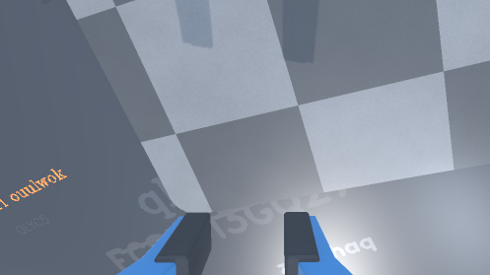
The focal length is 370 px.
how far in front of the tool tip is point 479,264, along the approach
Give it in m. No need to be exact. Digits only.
0.04
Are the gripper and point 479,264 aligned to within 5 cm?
No.
